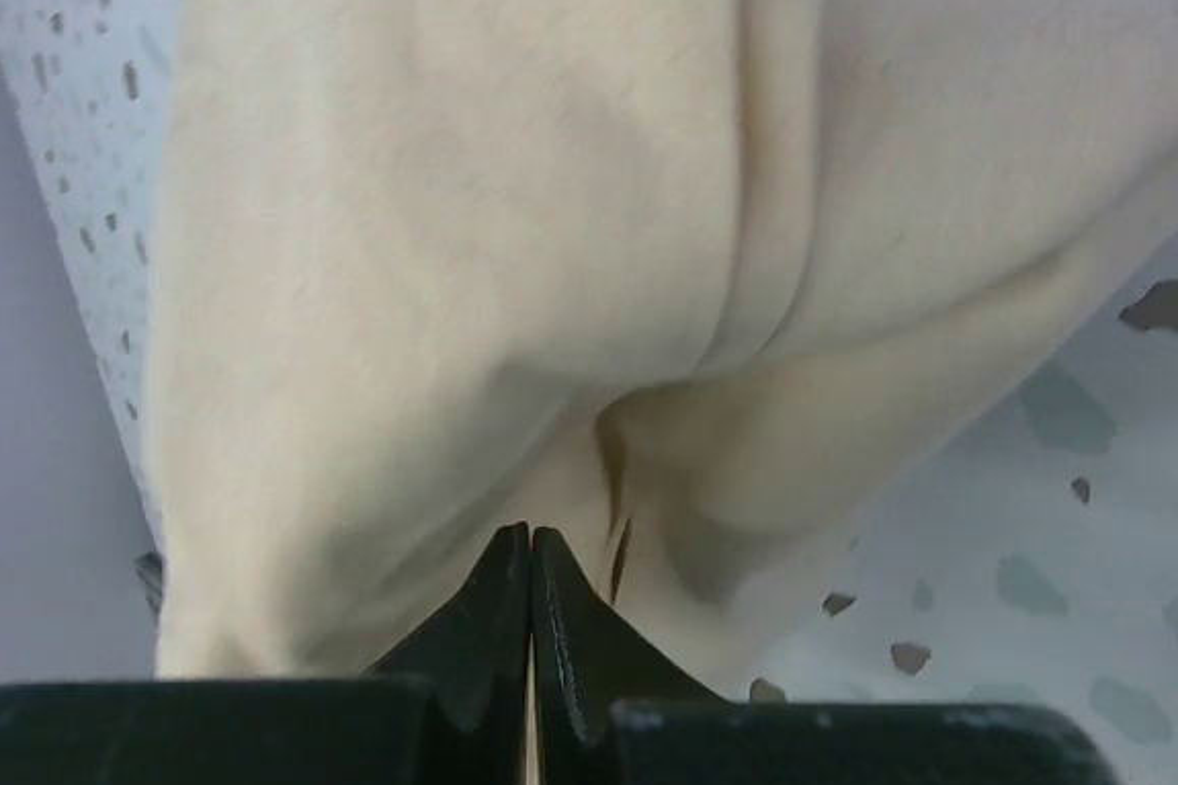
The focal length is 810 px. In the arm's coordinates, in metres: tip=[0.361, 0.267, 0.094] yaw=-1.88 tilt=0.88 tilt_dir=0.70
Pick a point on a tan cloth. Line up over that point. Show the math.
Tan cloth: pixel (775, 201)
Spot straight below the gripper: (661, 477)
Offset right in the image ≈ 0.024 m
Offset up in the image ≈ 0.061 m
Image right, in the arm's axes = (cos(yaw), sin(yaw)) = (cos(-1.88), sin(-1.88)) = (-0.304, -0.953)
Image up, in the arm's axes = (-sin(yaw), cos(yaw)) = (0.953, -0.304)
Move = offset right · image right + offset up · image up = 0.024 · (-0.304, -0.953) + 0.061 · (0.953, -0.304) = (0.051, -0.041) m
New position = tip + move = (0.361, 0.267) + (0.051, -0.041) = (0.412, 0.226) m
Length of the move = √(0.051² + (-0.041)²) = 0.065 m
Lined up before the move (within 0.02 m)? 0.065 ≥ 0.02, so no
